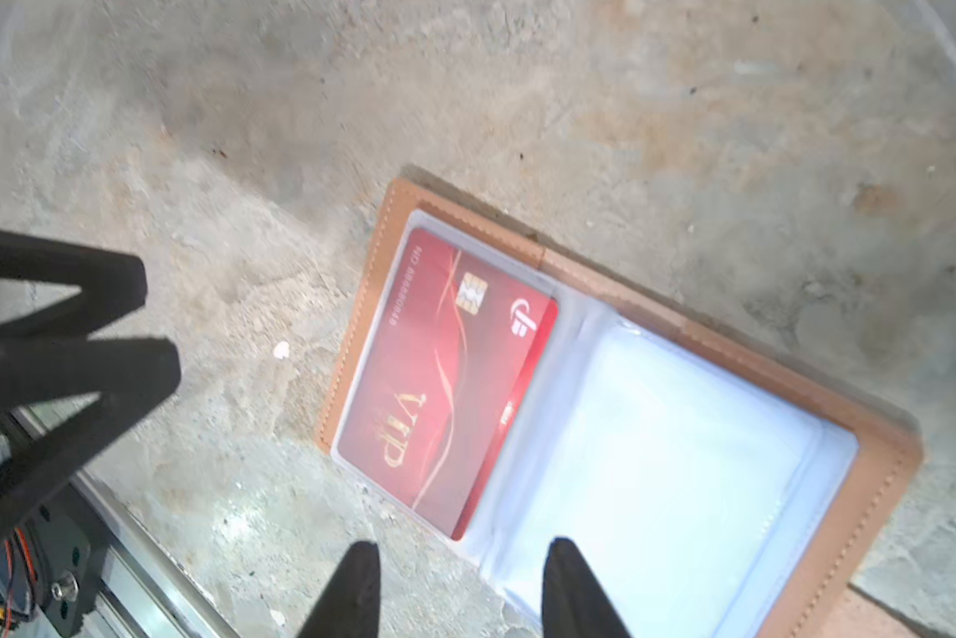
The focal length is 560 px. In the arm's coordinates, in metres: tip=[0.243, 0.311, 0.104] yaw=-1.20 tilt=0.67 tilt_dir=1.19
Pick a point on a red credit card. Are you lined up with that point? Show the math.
Red credit card: pixel (441, 381)
Where the gripper would land if it went straight down: (590, 420)
Gap right in the picture ≈ -0.052 m
Gap up in the picture ≈ 0.005 m
Picture right, in the arm's axes = (cos(yaw), sin(yaw)) = (cos(-1.20), sin(-1.20)) = (0.362, -0.932)
Picture up, in the arm's axes = (-sin(yaw), cos(yaw)) = (0.932, 0.362)
Move = gap right × picture right + gap up × picture up = -0.052 × (0.362, -0.932) + 0.005 × (0.932, 0.362) = (-0.014, 0.050) m
Target = tip + move = (0.243, 0.311) + (-0.014, 0.050) = (0.229, 0.361) m
Distance to move = √((-0.014)² + 0.050²) = 0.052 m
Lined up (within 0.02 m)? 0.052 ≥ 0.02, so no
